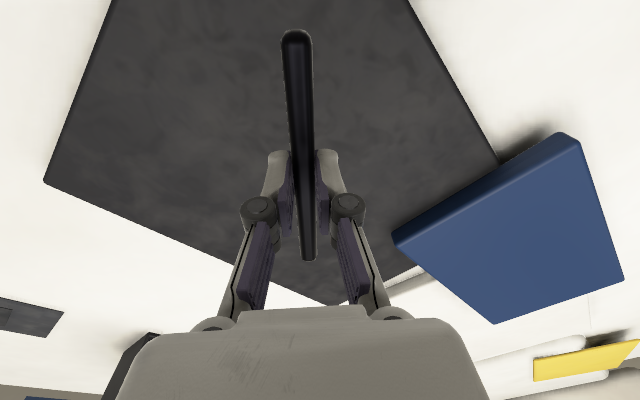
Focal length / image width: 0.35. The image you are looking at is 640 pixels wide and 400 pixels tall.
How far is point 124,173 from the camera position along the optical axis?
268 millimetres

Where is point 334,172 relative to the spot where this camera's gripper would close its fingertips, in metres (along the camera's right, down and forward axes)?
(0.016, -0.004, -0.014)

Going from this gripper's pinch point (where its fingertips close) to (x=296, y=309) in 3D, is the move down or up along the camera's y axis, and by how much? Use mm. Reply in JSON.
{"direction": "down", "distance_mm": 37}

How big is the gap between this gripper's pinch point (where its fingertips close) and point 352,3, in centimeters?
14.9

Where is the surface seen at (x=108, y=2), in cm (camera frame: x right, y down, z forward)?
(-16.4, -15.3, 19.1)

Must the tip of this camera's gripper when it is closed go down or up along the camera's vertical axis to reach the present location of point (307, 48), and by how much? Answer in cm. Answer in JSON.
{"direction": "up", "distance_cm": 5.0}

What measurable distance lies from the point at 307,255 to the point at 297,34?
13.8cm

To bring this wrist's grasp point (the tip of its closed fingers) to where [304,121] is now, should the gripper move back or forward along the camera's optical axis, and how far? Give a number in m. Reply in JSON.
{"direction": "back", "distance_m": 0.021}

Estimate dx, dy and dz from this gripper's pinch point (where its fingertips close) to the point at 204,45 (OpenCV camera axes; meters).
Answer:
(-0.083, -0.113, 0.060)

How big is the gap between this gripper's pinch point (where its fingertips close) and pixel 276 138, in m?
0.13

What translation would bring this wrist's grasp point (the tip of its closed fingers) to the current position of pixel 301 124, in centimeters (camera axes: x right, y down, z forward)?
(0.0, -2.6, -2.0)

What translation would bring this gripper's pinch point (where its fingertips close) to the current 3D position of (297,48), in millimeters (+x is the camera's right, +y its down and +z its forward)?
(0, -49, -40)

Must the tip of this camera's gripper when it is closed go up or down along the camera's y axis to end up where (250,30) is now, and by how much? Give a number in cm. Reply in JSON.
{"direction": "up", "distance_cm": 12.2}

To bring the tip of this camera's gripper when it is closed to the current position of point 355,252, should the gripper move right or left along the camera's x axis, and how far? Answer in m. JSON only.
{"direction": "right", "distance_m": 0.021}

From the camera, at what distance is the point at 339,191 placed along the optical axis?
0.11m

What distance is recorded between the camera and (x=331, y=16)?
188 millimetres

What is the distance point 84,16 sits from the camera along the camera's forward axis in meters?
0.20

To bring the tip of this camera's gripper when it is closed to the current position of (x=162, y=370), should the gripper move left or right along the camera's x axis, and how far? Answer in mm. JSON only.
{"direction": "left", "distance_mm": 22}
